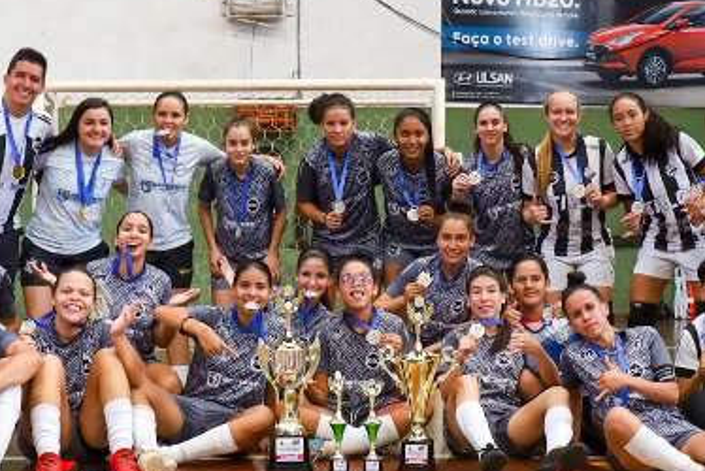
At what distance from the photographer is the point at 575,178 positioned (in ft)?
20.2

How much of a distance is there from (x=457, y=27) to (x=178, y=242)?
8276 millimetres

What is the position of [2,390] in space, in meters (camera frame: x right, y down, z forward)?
(-1.30, 0.58, 4.69)

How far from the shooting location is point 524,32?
46.9ft

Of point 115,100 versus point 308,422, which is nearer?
point 308,422

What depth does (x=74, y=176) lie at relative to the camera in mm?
6105

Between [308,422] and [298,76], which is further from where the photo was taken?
[298,76]

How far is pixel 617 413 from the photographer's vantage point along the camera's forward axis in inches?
192

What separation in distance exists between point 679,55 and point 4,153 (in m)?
10.3

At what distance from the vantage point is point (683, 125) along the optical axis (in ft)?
47.1

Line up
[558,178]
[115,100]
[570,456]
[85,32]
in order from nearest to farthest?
[570,456] → [558,178] → [115,100] → [85,32]

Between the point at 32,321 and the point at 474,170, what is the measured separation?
2.28 m

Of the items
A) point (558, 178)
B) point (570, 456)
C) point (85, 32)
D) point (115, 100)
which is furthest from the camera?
point (85, 32)

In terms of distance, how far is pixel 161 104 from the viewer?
21.2 ft

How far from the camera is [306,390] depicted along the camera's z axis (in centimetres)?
567

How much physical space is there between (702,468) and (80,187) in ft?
10.4

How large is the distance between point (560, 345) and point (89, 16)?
964 cm

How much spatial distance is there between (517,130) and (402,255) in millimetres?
8071

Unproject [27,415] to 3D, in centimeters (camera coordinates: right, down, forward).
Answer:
(-131, 73, 510)

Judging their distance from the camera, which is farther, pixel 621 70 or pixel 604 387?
pixel 621 70

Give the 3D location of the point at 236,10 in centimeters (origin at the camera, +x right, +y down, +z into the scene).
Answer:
(-127, -246, 1369)

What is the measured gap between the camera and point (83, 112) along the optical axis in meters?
6.05

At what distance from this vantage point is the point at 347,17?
14039 mm
